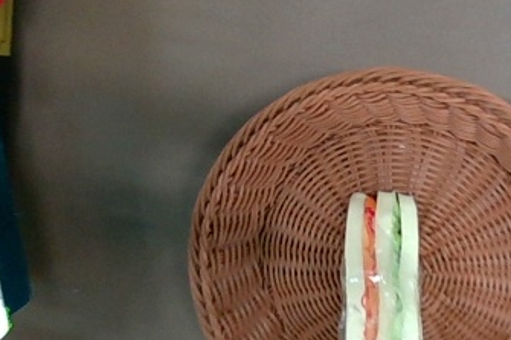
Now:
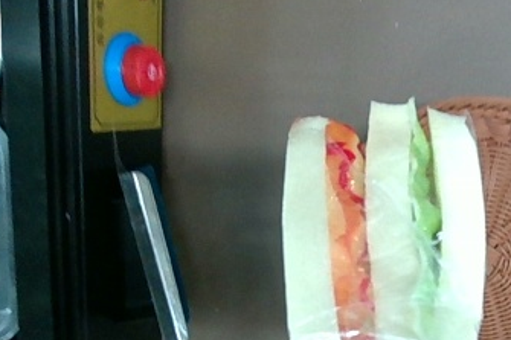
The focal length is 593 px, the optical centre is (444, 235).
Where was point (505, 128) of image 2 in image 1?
[443, 115]
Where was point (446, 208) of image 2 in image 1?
moved
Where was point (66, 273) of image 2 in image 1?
out of view
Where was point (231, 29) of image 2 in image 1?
out of view
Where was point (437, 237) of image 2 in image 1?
moved
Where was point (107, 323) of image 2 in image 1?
out of view
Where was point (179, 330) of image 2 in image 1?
out of view
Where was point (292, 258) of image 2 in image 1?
moved
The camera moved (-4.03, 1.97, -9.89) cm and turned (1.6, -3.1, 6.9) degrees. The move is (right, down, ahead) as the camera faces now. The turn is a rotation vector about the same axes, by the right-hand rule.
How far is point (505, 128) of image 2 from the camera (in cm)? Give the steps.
In image 1: (443, 115)
Lens distortion: small
Corrected for the turn = (443, 115) rotated by (-1.6, 3.1, -6.9) degrees = (462, 131)
Shift in x = 462 − 505 = -43 px
Pixels from centre = 462 − 444 = 18 px
Depth = (focal length × move right − pixels from centre × move ahead) / shift = (593 × (-4.03) − 18 × (-9.89)) / (-43) = (-2389.79 − (-178.02)) / (-43) = -2211.77 / (-43) = 51.4 cm
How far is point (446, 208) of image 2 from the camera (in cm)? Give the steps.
In image 1: it moved, so can't triangulate
Depth by eye ≈ 15.3 cm
